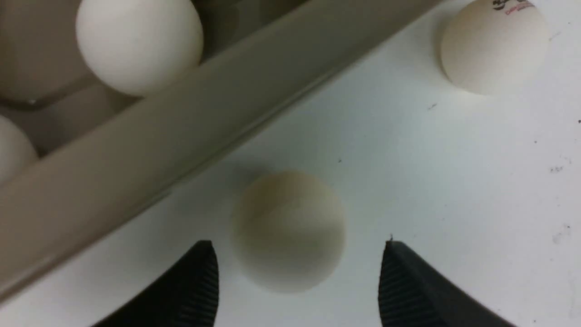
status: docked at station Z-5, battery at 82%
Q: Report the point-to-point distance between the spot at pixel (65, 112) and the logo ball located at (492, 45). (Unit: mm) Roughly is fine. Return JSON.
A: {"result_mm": 162}
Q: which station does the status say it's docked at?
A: station Z-5
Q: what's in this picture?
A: a few pale round balls, some inside a greyish container and others on a white surface, with two dark gripper fingers at the bottom edge.
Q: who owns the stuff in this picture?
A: i can't tell who owns it from a photo.
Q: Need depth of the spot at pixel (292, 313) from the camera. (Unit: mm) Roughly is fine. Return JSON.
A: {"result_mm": 153}
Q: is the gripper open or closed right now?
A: it's open.
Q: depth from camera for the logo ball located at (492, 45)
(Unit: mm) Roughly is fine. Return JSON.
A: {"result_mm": 158}
